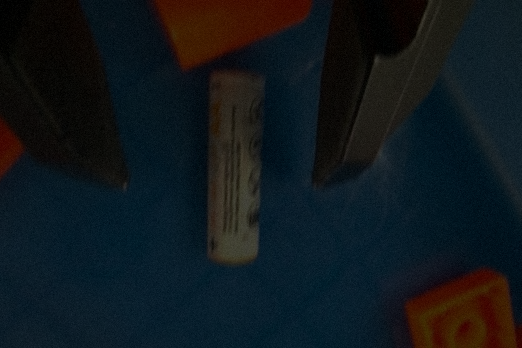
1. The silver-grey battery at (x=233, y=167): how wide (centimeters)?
1.4 centimeters.
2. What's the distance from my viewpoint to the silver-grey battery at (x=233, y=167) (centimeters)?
10.3 centimeters.
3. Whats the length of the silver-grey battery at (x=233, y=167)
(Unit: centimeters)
5.1 centimeters.
